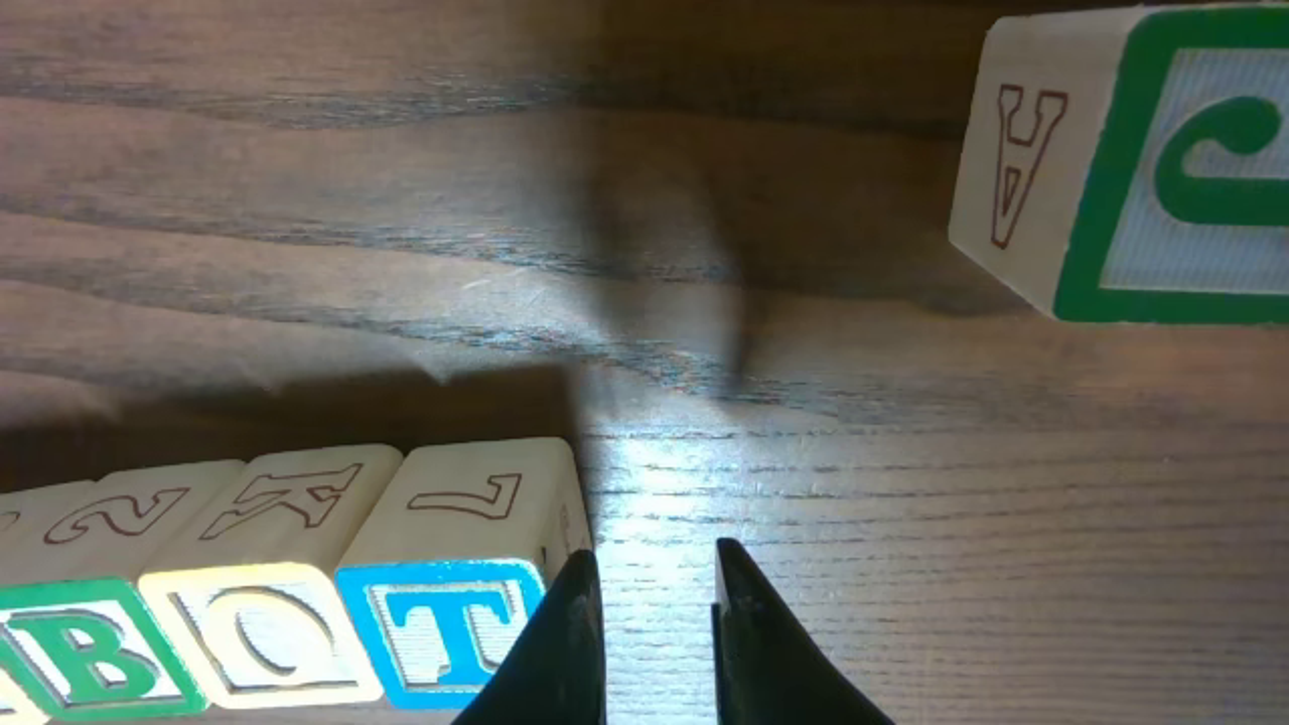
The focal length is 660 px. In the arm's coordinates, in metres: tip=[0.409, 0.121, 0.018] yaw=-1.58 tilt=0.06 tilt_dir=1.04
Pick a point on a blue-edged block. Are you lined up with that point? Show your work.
Blue-edged block: at (440, 613)
Spot straight below the gripper: (645, 492)
Error right in the picture ≈ -0.028 m
Error up in the picture ≈ 0.000 m
Picture right, in the arm's axes = (cos(yaw), sin(yaw)) = (cos(-1.58), sin(-1.58)) = (-0.009, -1.000)
Picture up, in the arm's axes = (-sin(yaw), cos(yaw)) = (1.000, -0.009)
Move = error right × picture right + error up × picture up = -0.028 × (-0.009, -1.000) + 0.000 × (1.000, -0.009) = (0.000, 0.028) m
New position = tip + move = (0.409, 0.121) + (0.000, 0.028) = (0.409, 0.149) m
Distance to move = √(0.000² + 0.028²) = 0.028 m
Lined up (within 0.02 m)? 0.028 ≥ 0.02, so no
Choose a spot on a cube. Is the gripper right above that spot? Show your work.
Cube: at (472, 532)
Spot straight below the gripper: (645, 492)
Error right in the picture ≈ -0.024 m
Error up in the picture ≈ 0.011 m (measured parallel to the ground, though from here the point appears below the landing spot)
Picture right, in the arm's axes = (cos(yaw), sin(yaw)) = (cos(-1.58), sin(-1.58)) = (-0.009, -1.000)
Picture up, in the arm's axes = (-sin(yaw), cos(yaw)) = (1.000, -0.009)
Move = error right × picture right + error up × picture up = -0.024 × (-0.009, -1.000) + 0.011 × (1.000, -0.009) = (0.011, 0.024) m
New position = tip + move = (0.409, 0.121) + (0.011, 0.024) = (0.420, 0.145) m
Distance to move = √(0.011² + 0.024²) = 0.026 m
Lined up (within 0.02 m)? 0.026 ≥ 0.02, so no
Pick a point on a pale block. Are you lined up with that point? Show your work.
Pale block: at (244, 566)
Spot straight below the gripper: (645, 492)
Error right in the picture ≈ -0.055 m
Error up in the picture ≈ 0.006 m (measured parallel to the ground, though from here the point appears below the landing spot)
Picture right, in the arm's axes = (cos(yaw), sin(yaw)) = (cos(-1.58), sin(-1.58)) = (-0.009, -1.000)
Picture up, in the arm's axes = (-sin(yaw), cos(yaw)) = (1.000, -0.009)
Move = error right × picture right + error up × picture up = -0.055 × (-0.009, -1.000) + 0.006 × (1.000, -0.009) = (0.006, 0.055) m
New position = tip + move = (0.409, 0.121) + (0.006, 0.055) = (0.415, 0.176) m
Distance to move = √(0.006² + 0.055²) = 0.055 m
Lined up (within 0.02 m)? 0.055 ≥ 0.02, so no
